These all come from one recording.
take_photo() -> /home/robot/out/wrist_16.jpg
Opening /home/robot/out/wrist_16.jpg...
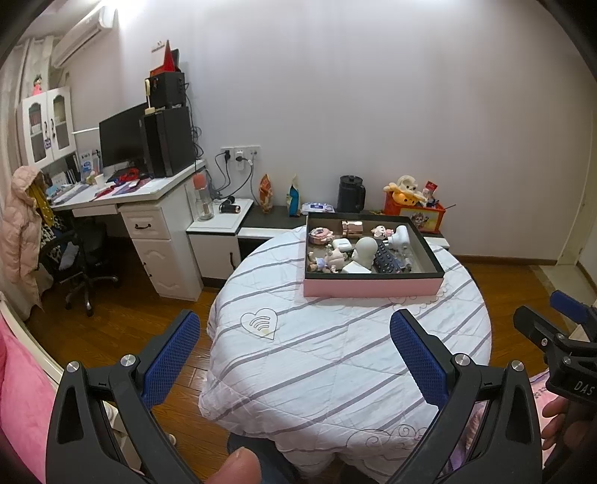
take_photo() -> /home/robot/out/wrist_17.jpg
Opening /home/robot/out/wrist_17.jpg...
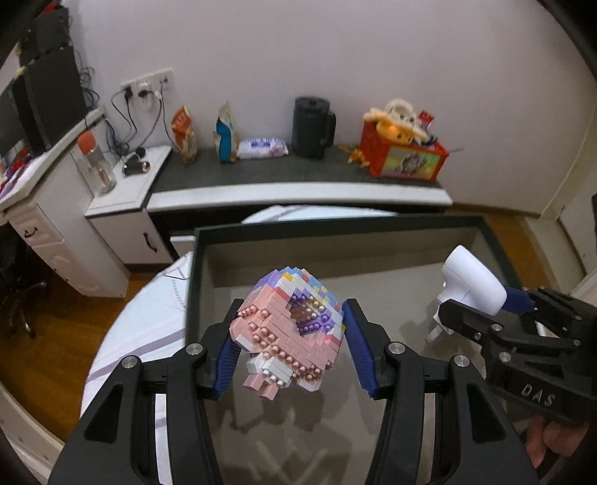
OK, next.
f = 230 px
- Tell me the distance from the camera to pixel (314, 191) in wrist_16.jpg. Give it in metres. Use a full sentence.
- The estimated depth of pixel (314, 191) in wrist_16.jpg from the camera is 1.407 m.
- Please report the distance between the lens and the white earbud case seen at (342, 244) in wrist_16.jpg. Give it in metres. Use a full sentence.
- The image puts the white earbud case seen at (342, 244) in wrist_16.jpg at a depth of 0.527 m.
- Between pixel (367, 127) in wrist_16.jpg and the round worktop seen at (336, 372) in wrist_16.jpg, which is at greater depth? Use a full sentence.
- When pixel (367, 127) in wrist_16.jpg and the round worktop seen at (336, 372) in wrist_16.jpg are compared by camera distance, the farther is pixel (367, 127) in wrist_16.jpg.
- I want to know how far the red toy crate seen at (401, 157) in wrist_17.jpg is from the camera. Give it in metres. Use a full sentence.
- The red toy crate seen at (401, 157) in wrist_17.jpg appears at a camera distance of 0.760 m.
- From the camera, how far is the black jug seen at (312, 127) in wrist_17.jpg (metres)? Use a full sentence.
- Measured from the camera, the black jug seen at (312, 127) in wrist_17.jpg is 0.749 m away.
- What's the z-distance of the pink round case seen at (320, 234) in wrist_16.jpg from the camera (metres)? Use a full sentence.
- The depth of the pink round case seen at (320, 234) in wrist_16.jpg is 0.555 m.
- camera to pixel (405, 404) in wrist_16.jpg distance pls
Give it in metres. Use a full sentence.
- The image puts pixel (405, 404) in wrist_16.jpg at a depth of 0.239 m.
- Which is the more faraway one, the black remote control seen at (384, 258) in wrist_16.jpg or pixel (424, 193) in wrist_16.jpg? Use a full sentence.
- Between the black remote control seen at (384, 258) in wrist_16.jpg and pixel (424, 193) in wrist_16.jpg, the one lying at greater depth is pixel (424, 193) in wrist_16.jpg.
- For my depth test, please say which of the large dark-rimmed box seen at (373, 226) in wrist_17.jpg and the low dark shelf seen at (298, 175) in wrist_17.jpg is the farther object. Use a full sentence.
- When the large dark-rimmed box seen at (373, 226) in wrist_17.jpg and the low dark shelf seen at (298, 175) in wrist_17.jpg are compared by camera distance, the farther is the low dark shelf.
